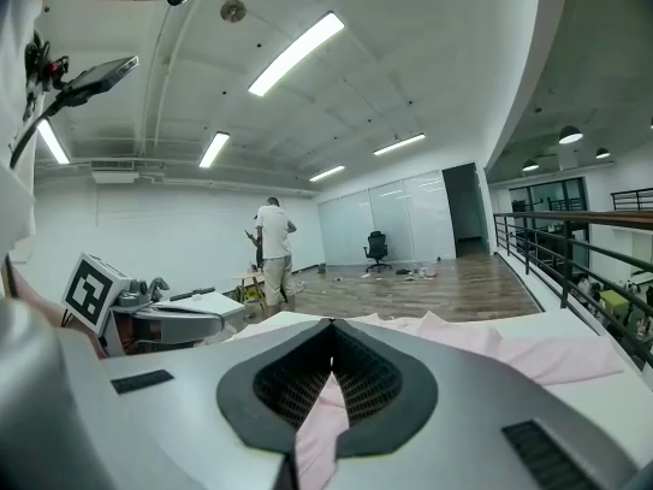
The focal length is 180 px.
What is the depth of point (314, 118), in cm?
304.6
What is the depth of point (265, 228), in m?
2.462
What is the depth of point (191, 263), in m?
3.301
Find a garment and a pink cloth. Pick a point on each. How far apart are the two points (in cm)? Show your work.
Garment: at (273, 220), depth: about 247.3 cm
Pink cloth: at (481, 340), depth: about 37.3 cm
Offset in the image plane: about 132.1 cm
Depth offset = 247.3 - 37.3 = 210.0 cm
Total distance = sqrt(offset in the image plane^2 + depth offset^2) = sqrt(132.1^2 + 210.0^2) = 248.1 cm
